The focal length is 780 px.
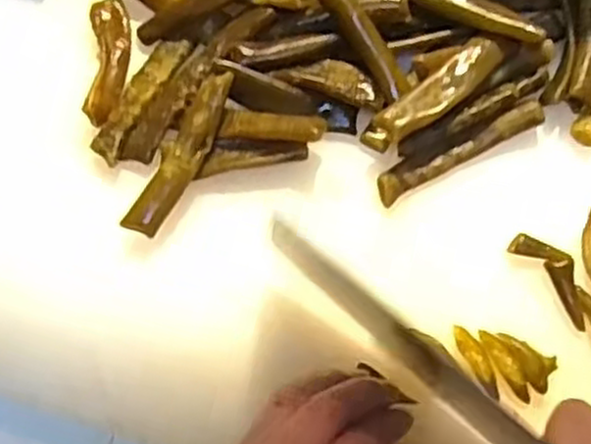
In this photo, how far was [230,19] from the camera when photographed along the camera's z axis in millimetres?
426

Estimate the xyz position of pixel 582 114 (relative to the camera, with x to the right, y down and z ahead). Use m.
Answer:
(0.153, -0.057, 0.409)

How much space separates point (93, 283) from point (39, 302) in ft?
0.098

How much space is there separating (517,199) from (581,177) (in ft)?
0.120

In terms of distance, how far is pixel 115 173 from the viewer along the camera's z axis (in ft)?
1.373

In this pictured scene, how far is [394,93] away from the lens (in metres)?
0.404

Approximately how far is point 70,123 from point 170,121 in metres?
0.058

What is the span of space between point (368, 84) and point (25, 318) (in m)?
0.216

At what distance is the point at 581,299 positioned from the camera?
386 mm

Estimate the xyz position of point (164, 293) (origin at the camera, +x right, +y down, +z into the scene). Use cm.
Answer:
(-6.7, 3.6, 39.7)

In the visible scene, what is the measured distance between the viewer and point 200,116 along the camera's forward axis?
40.6 centimetres

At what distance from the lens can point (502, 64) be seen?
1.340ft

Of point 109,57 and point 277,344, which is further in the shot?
point 109,57

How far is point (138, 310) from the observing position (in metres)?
0.397

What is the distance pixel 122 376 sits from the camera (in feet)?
1.282

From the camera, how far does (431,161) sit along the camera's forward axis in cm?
40.7

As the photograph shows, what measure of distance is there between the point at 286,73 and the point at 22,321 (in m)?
0.189

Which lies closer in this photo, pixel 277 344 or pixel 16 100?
pixel 277 344

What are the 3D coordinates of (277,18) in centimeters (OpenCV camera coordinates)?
(-1.0, -11.2, 42.3)

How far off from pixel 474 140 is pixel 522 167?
3.0cm
